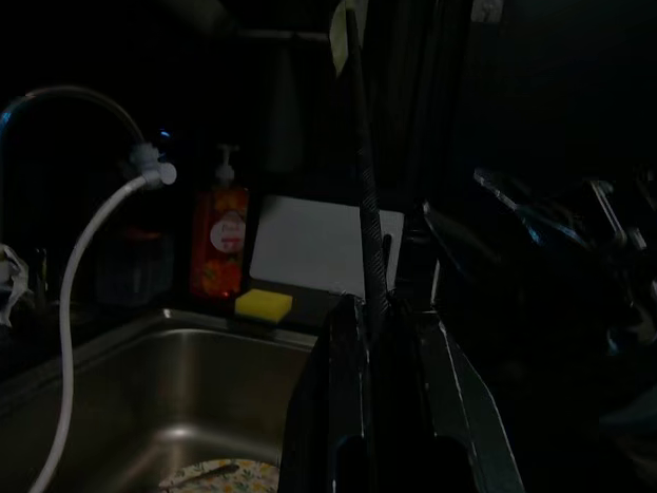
I want to know how far point (123,371) is from the camera.
604 millimetres
What depth does the camera see point (225,366) at?
701 millimetres
how far away is point (455,24) from the camera in this shot
782 millimetres
